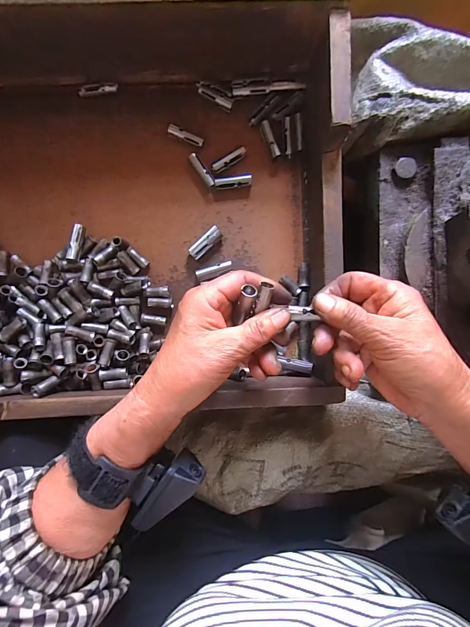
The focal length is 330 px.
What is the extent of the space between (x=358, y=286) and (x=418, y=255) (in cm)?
8.2

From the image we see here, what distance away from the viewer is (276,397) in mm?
293

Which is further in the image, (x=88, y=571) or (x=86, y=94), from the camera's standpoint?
(x=86, y=94)

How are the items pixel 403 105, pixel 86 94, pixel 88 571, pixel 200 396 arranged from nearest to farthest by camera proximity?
pixel 200 396
pixel 88 571
pixel 403 105
pixel 86 94

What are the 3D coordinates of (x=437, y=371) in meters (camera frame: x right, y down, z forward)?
(0.131, 0.038, 0.213)

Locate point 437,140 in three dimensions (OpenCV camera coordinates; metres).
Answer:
(0.179, -0.153, 0.291)

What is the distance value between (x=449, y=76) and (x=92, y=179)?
34.3cm

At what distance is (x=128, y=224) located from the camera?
1.102 feet

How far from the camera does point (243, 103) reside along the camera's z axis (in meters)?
0.328

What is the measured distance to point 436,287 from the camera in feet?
0.948

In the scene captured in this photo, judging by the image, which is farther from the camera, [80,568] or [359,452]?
[359,452]

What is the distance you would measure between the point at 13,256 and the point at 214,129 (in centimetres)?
23.7

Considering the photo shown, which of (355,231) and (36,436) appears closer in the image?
(36,436)

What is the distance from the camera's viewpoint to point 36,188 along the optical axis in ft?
1.106

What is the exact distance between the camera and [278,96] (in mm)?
326

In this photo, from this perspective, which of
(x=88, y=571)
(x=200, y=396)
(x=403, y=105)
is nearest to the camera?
(x=200, y=396)

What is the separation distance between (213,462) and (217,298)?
199 millimetres

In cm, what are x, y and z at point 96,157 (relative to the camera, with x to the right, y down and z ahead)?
(-14.1, -15.8, 33.4)

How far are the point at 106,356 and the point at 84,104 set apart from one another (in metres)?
0.252

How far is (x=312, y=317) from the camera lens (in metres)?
0.256

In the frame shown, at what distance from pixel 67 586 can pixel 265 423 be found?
8.07 inches

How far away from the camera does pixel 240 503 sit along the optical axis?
0.354 metres

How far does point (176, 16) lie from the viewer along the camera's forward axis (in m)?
0.314
